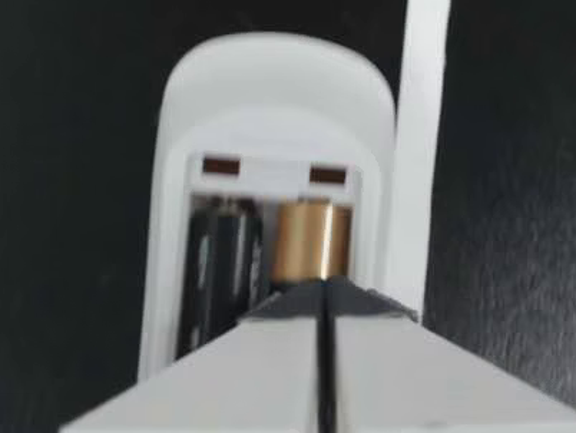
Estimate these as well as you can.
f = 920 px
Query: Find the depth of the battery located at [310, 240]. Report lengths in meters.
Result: 0.169
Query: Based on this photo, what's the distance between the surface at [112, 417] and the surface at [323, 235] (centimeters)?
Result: 10.3
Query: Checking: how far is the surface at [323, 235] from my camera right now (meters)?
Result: 0.169
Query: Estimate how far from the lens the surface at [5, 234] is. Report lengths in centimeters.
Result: 19.0
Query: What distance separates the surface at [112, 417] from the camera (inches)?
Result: 2.7
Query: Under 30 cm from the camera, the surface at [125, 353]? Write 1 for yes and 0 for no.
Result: 1
